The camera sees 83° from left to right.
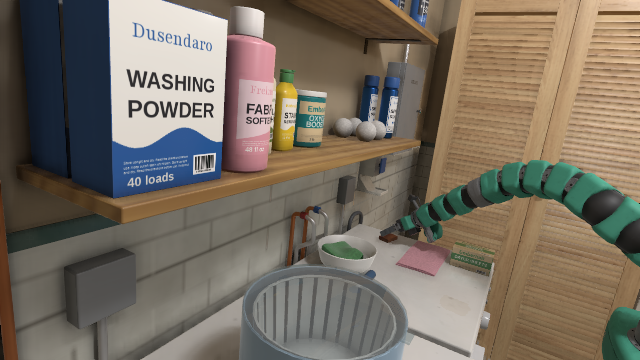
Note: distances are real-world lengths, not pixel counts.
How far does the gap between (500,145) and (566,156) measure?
26.9 centimetres

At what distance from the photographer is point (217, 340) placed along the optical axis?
78.3cm

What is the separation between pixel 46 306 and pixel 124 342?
0.188 metres

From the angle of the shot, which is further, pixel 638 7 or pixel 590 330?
pixel 590 330

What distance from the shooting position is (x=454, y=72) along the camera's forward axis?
178.6 cm

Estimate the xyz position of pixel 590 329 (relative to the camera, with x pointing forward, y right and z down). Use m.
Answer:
(1.667, 1.237, 0.684)

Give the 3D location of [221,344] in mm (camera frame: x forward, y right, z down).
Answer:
(773, -209, 349)

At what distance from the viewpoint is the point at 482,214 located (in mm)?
1823

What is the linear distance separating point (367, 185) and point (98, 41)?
4.217 ft

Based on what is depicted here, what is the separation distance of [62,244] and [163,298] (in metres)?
0.259

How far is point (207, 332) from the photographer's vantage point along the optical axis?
0.805m

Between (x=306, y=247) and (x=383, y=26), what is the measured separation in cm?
76.1

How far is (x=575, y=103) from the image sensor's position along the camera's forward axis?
1.568 meters

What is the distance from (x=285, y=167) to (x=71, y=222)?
35.1 cm

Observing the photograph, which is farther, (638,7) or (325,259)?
(638,7)

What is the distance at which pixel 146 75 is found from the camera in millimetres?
407

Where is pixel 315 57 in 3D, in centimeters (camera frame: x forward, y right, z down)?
(108.1, -1.3, -36.3)

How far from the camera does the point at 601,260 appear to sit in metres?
1.605

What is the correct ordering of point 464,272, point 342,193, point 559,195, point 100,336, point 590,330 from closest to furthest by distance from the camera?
point 100,336
point 559,195
point 464,272
point 342,193
point 590,330

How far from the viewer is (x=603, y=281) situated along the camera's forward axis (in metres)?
1.617

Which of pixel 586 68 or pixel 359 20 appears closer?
pixel 359 20

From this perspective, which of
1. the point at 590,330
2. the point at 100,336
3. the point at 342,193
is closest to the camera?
the point at 100,336

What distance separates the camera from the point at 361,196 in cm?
164.1
